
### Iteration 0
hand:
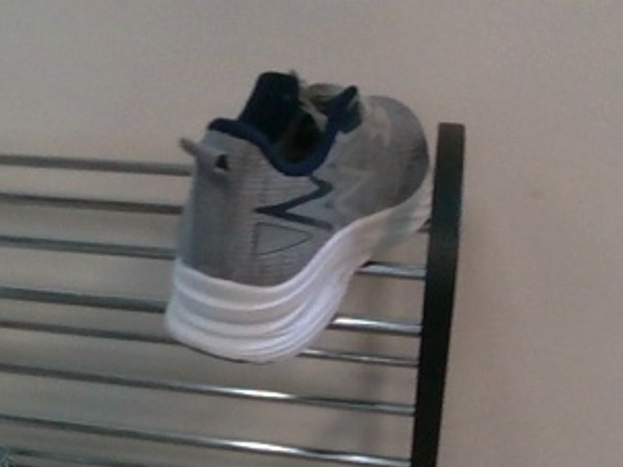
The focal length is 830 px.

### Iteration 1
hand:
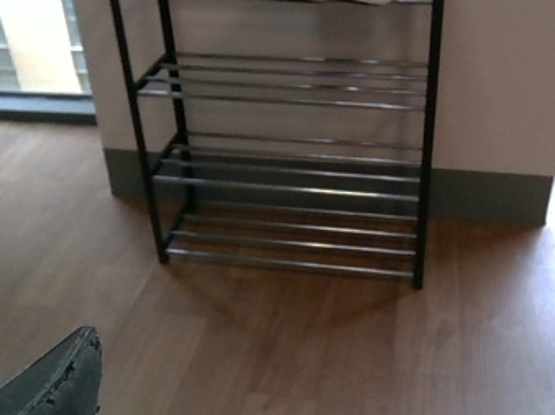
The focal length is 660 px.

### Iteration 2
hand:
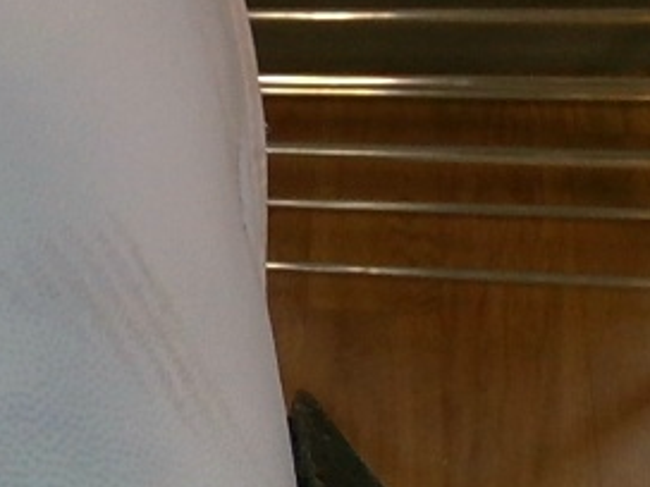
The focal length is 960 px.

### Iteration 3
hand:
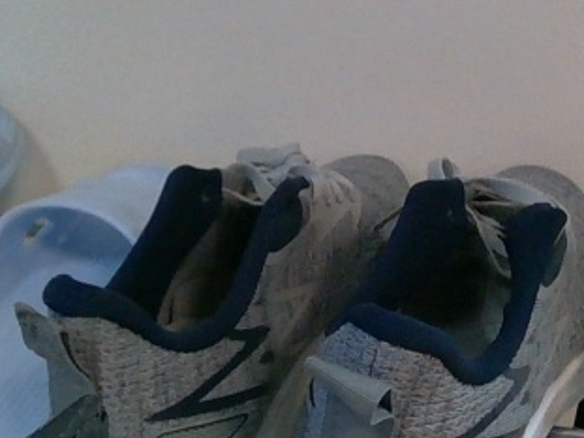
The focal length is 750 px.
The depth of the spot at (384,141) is 16.5 inches.
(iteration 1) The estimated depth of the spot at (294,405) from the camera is 35.3 inches.
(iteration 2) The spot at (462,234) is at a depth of 27.0 inches.
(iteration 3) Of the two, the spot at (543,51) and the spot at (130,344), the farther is the spot at (543,51).
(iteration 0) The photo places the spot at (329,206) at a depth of 15.5 inches.
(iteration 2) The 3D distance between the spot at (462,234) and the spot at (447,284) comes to 1.6 inches.
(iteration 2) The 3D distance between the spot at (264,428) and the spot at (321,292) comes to 23.1 inches.
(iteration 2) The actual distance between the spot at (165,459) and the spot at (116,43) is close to 1.4 inches.
